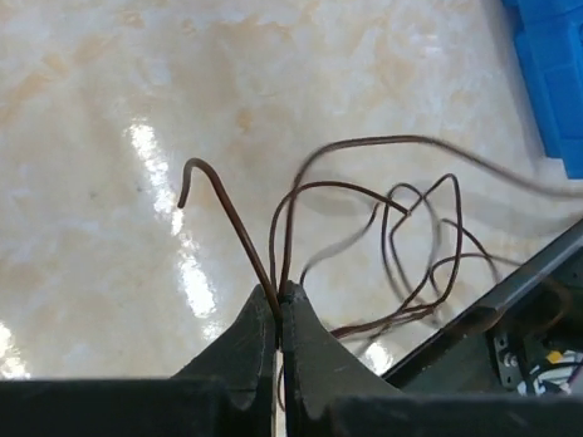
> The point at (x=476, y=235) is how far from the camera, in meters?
0.43 meters
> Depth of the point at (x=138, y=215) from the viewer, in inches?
10 inches
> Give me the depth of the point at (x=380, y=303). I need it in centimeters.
36 centimeters
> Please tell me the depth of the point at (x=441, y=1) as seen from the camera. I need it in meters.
0.38 meters
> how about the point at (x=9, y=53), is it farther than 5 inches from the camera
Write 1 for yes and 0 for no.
1
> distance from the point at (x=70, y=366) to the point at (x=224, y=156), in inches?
5 inches
